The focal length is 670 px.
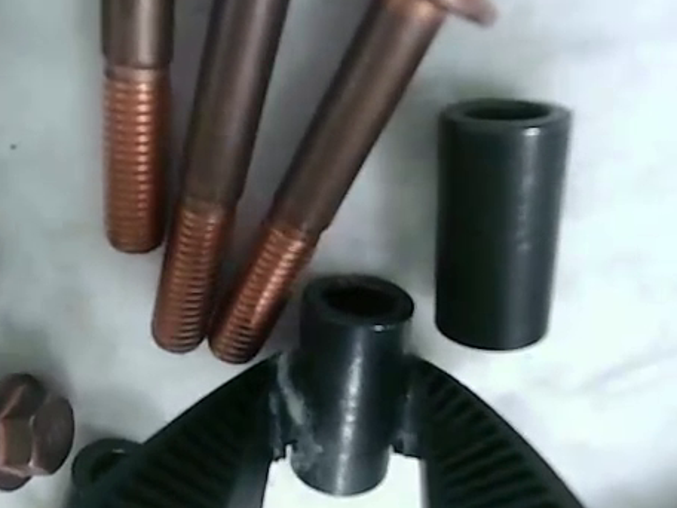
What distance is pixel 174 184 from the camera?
0.373 ft

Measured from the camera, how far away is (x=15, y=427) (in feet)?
0.382

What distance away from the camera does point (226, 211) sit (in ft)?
0.349

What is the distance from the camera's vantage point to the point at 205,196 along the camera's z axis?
0.104 metres

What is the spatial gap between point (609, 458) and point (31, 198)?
0.119 m

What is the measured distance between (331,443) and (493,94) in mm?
64

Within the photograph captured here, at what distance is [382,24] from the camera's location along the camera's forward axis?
9.2 cm

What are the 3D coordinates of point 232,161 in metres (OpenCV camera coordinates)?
(-0.016, -0.014, 0.102)

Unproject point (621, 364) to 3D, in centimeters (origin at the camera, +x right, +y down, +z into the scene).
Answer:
(5.3, 2.1, 12.4)

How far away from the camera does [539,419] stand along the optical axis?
0.428 feet

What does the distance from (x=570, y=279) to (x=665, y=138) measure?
0.028m

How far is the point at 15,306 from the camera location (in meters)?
0.122

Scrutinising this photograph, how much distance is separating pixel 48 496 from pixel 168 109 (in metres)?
0.092

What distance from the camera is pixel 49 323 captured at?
0.405ft

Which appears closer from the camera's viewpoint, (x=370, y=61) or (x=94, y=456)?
(x=370, y=61)

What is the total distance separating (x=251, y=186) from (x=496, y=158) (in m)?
0.042

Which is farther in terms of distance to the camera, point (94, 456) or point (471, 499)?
point (94, 456)

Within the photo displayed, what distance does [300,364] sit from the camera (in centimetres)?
11.8

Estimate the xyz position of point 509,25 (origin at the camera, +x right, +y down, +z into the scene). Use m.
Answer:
(0.025, -0.033, 0.100)

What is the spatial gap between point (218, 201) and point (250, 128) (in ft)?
0.040
